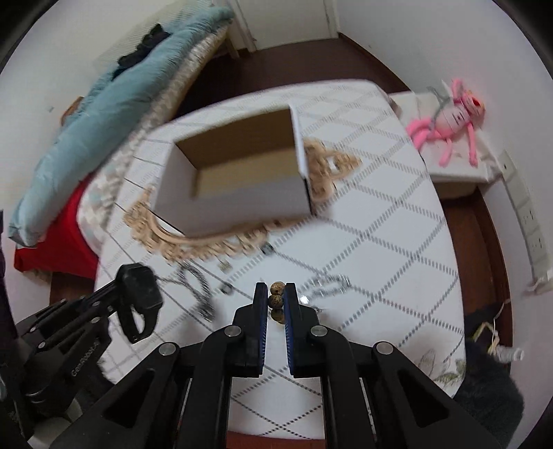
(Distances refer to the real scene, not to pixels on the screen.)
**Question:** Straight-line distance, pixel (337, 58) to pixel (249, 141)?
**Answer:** 159.4 cm

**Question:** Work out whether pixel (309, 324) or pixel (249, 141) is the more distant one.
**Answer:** Pixel (249, 141) is farther.

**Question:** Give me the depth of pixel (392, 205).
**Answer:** About 21.8 cm.

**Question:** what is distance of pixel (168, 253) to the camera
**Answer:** Around 26.8 cm.

